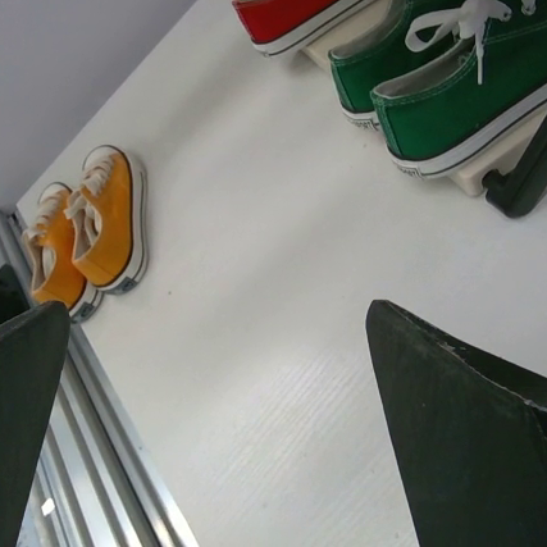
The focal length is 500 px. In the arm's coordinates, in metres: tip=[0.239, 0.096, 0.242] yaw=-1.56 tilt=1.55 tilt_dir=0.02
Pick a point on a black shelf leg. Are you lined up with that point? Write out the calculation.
Black shelf leg: at (515, 194)
Going straight down, the gripper lands at: (421, 480)
Gap right in the image ~ 0.111 m
Gap up in the image ~ 0.159 m
Image right, in the arm's axes = (cos(yaw), sin(yaw)) = (cos(-1.56), sin(-1.56)) = (0.011, -1.000)
Image up, in the arm's axes = (-sin(yaw), cos(yaw)) = (1.000, 0.011)
Move = gap right * image right + gap up * image up = 0.111 * (0.011, -1.000) + 0.159 * (1.000, 0.011) = (0.160, -0.109) m
New position = tip + move = (0.239, 0.096) + (0.160, -0.109) = (0.399, -0.013) m
Length of the move = sqrt(0.160**2 + (-0.109)**2) = 0.194 m
Lined up (within 0.02 m)? 0.194 >= 0.02, so no
